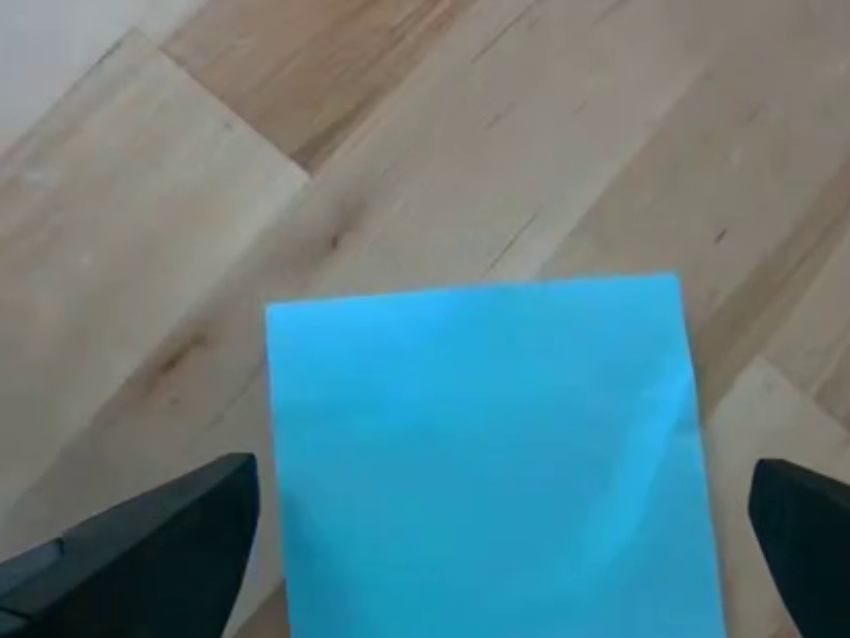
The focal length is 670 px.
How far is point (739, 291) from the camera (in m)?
0.129
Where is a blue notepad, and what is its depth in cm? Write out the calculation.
Position in the image: (503, 585)
Edges: (283, 525), (705, 487)
Size in the image = sqrt((705 - 283)^2 + (525 - 487)^2) = 424 px
Actual size ≈ 7.5 cm
Distance from the camera = focal length * actual size / size in the image = 670 * 7.5 / 424 = 11.9 cm
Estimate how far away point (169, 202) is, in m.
0.118
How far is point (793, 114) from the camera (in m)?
0.134
